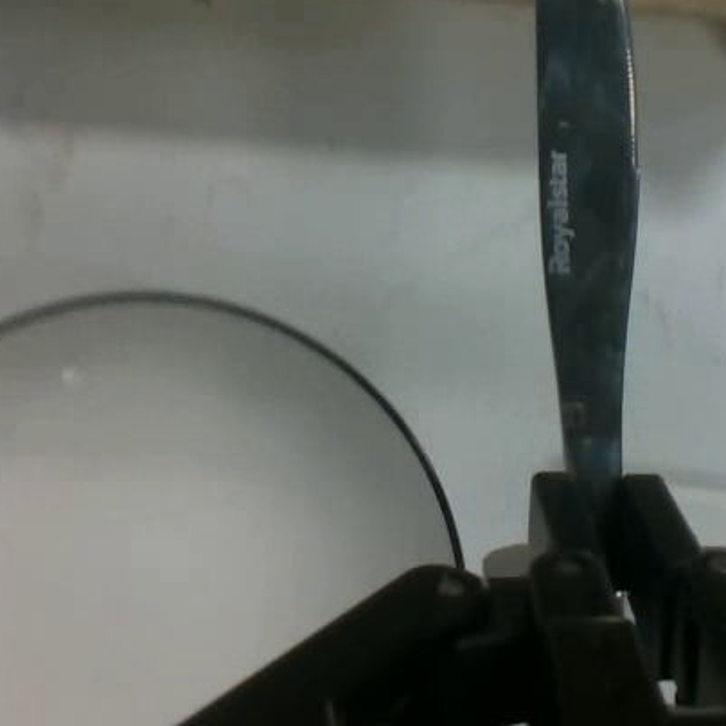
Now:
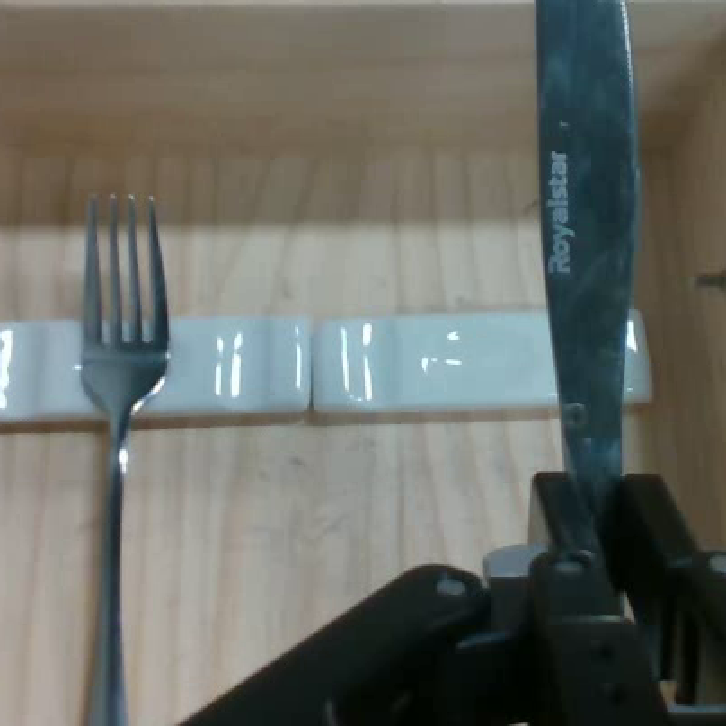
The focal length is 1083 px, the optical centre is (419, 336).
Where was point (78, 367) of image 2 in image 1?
out of view
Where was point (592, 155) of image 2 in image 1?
moved
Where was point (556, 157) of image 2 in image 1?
moved
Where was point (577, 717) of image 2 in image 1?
on the gripper
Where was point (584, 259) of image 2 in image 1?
moved
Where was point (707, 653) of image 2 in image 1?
on the gripper
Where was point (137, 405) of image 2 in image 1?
out of view
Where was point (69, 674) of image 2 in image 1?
out of view
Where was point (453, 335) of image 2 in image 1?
out of view
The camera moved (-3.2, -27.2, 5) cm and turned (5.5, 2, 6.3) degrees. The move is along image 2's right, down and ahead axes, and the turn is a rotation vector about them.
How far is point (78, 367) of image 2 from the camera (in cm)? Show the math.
Same point in image 1: out of view, so can't triangulate
Estimated depth ≈ 35.7 cm
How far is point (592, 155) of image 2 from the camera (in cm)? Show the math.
Same point in image 1: it moved, so can't triangulate
Estimated depth ≈ 17.7 cm
